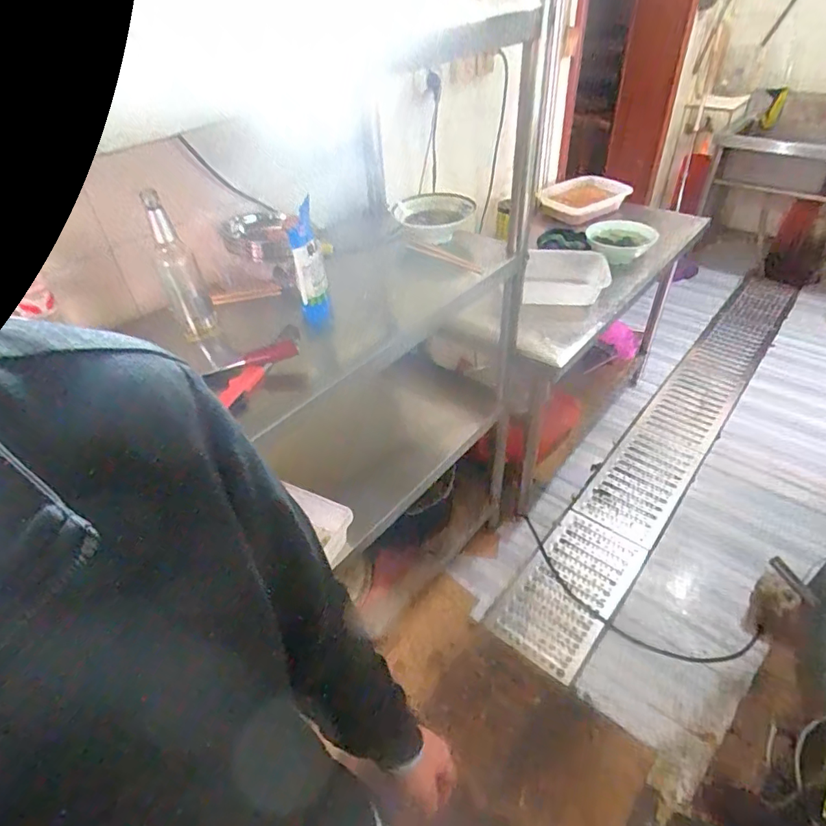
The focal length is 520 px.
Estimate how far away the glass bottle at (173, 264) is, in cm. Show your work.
Opposite edges: (150, 188), (203, 339)
Actual size: about 27.0 cm
Apparent size = sqrt((203 - 150)^2 + (339 - 188)^2) = 160 px
Distance = focal length * actual size / apparent size = 520 * 27.0 / 160 = 87.8 cm
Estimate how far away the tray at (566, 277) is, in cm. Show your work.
Opposite edges: (524, 277), (611, 279)
Actual size: about 24.6 cm
Apparent size = sqrt((611 - 524)^2 + (279 - 277)^2) = 87 px
Distance = focal length * actual size / apparent size = 520 * 24.6 / 87 = 147.0 cm
